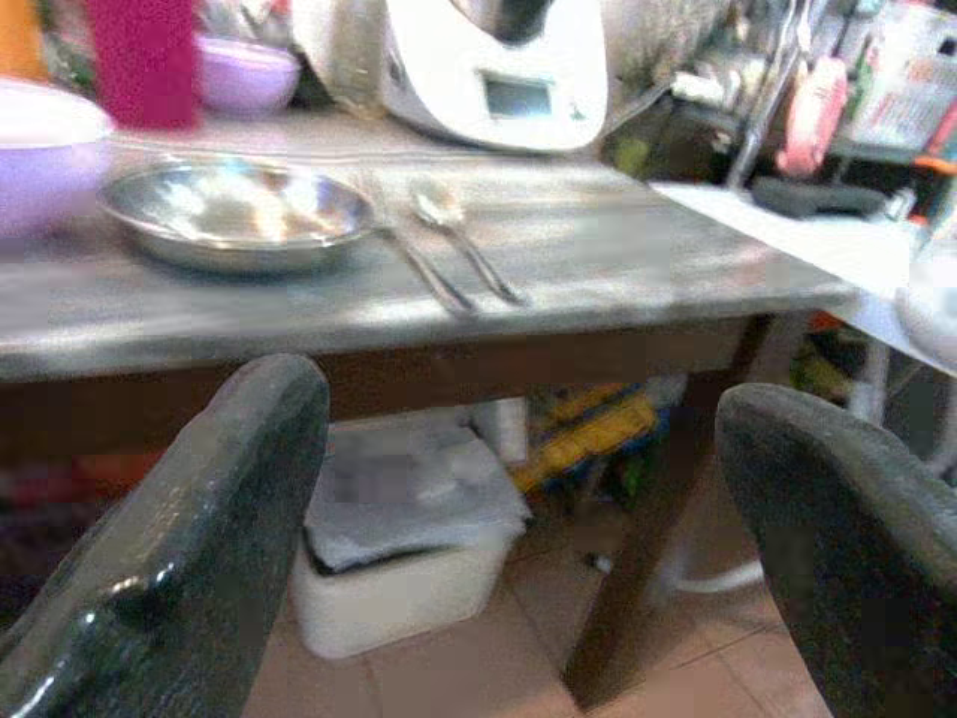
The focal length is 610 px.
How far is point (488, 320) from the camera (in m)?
0.37
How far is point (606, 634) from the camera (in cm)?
83.8
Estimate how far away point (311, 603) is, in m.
0.84
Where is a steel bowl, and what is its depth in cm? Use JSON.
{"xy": [234, 211], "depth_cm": 41.7}
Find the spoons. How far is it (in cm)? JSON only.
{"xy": [435, 207], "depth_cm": 51.5}
